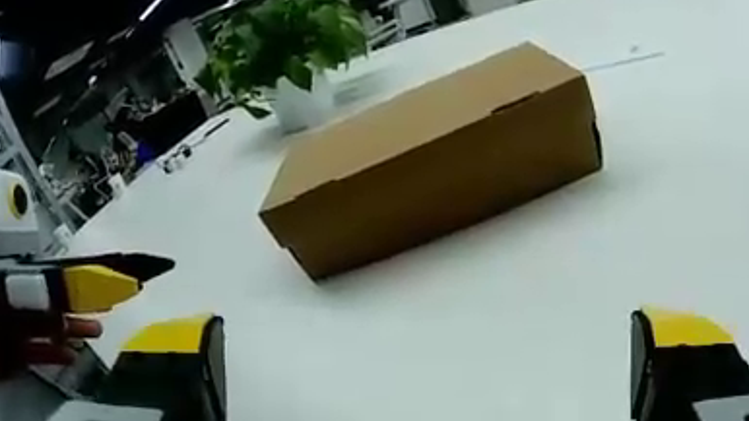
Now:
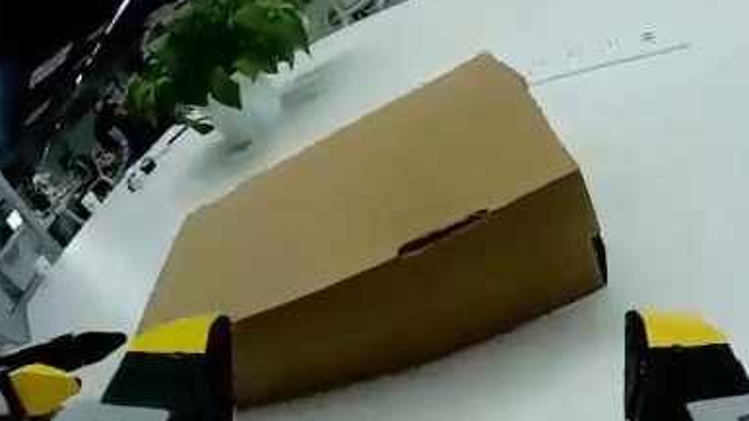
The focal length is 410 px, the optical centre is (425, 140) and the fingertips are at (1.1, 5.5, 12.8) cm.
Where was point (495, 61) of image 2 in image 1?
[534, 46]
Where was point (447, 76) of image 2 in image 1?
[497, 55]
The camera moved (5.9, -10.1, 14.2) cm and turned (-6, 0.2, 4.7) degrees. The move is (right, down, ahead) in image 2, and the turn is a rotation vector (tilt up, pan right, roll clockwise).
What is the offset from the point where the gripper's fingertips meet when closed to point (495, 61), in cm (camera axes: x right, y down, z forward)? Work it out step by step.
In image 1: (534, 46)
Lens distortion: too large to triangulate
Depth by eye ≈ 26.7 cm
Right of the camera ≈ 4.7 cm
Down from the camera ≈ -5.3 cm
From the fingertips = (right, down, depth) - fingertips = (4.7, -5.3, 26.7) - (1.1, 5.5, 12.8) = (3.6, -10.8, 13.9) cm
Between the fingers? no
